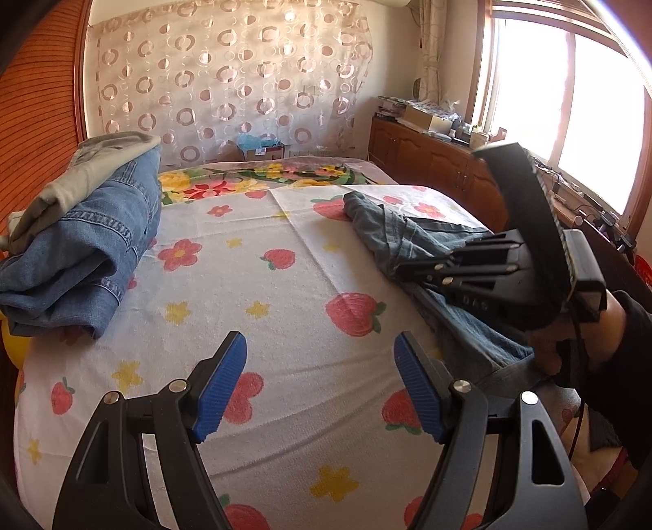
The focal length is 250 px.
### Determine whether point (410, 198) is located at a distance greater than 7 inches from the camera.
Yes

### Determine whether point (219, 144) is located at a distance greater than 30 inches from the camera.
Yes

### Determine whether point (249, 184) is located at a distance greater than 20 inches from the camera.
Yes

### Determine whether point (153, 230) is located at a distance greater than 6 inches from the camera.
Yes

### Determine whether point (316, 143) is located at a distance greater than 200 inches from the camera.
No

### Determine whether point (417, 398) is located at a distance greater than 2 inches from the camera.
Yes

